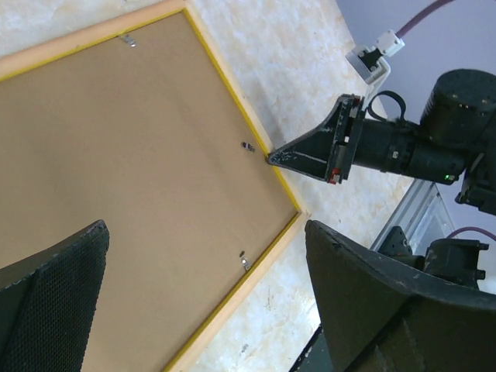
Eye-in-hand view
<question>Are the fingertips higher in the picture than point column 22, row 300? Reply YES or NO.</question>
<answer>YES.</answer>
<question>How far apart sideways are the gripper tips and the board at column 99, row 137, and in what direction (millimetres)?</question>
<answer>Roughly 108 mm to the left.</answer>
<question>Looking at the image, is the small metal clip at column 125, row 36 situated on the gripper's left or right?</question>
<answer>Left for the small metal clip at column 125, row 36.</answer>
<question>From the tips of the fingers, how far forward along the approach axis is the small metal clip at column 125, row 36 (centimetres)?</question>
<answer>28.4 cm more.</answer>
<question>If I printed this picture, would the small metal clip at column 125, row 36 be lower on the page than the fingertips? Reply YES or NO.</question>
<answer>NO.</answer>
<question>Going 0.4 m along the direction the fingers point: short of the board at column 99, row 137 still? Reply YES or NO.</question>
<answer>NO.</answer>
